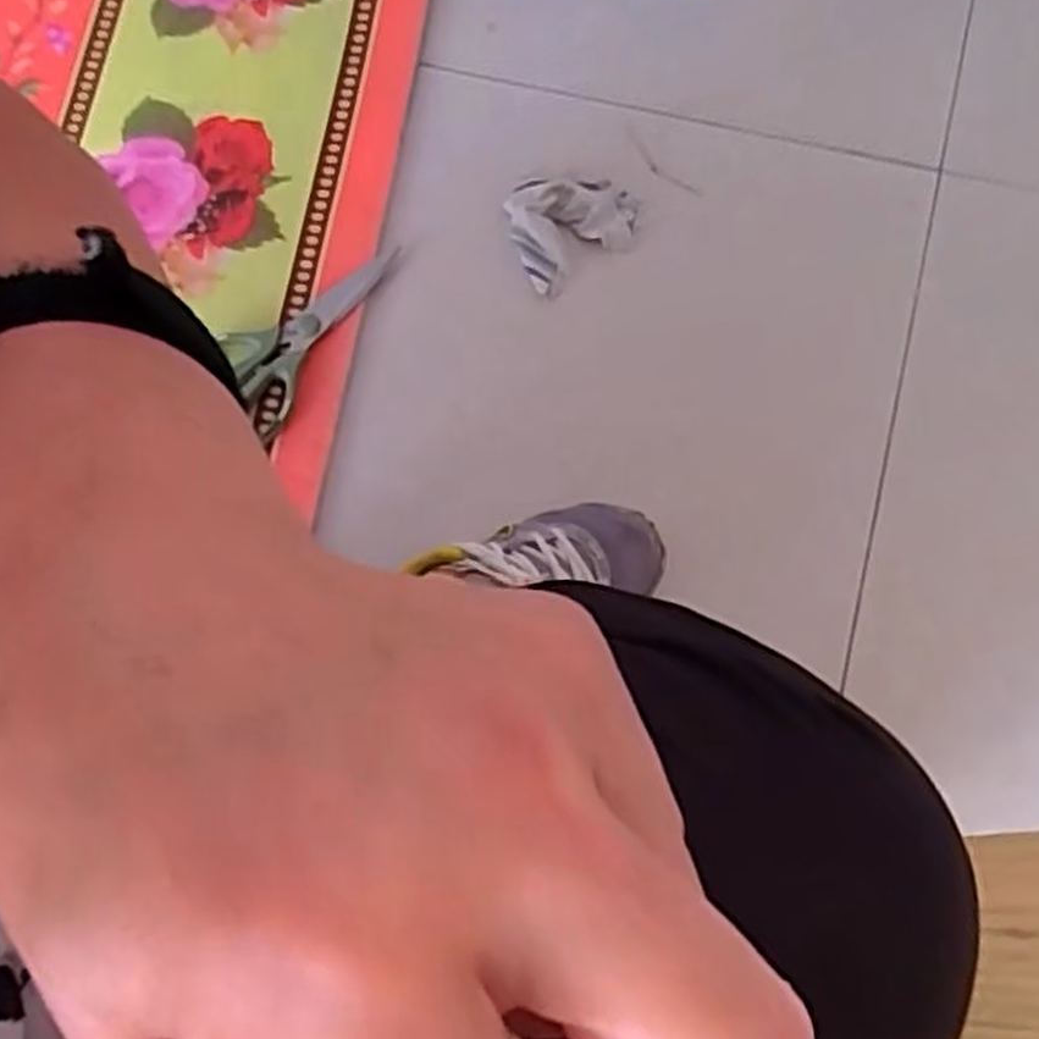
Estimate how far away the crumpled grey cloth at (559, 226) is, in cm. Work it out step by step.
Edge pixels: (504, 216), (639, 216)
True span ≈ 11.2 cm
Apparent span = 639 − 504 = 135 px
Focal length ≈ 970 px
Distance = focal length × true span ÷ apparent span = 970 × 11.2 ÷ 135 = 80.5 cm
